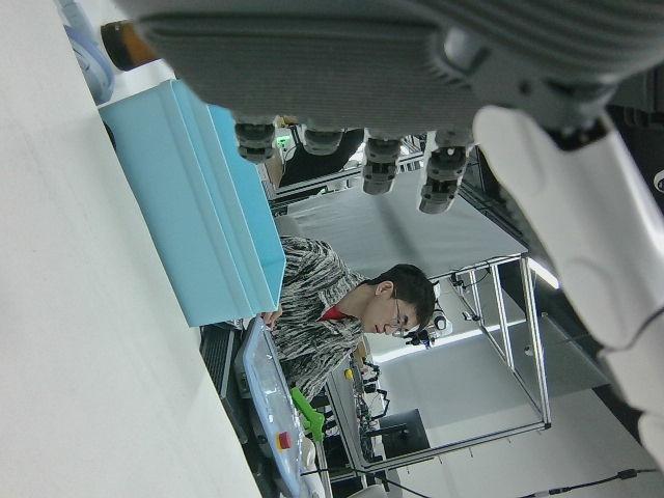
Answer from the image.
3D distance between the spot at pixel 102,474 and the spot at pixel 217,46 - 0.411 m
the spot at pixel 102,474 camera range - 0.389 m
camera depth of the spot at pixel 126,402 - 0.450 m
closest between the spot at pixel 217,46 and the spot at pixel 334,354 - the spot at pixel 217,46
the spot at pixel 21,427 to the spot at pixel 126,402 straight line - 0.133 m
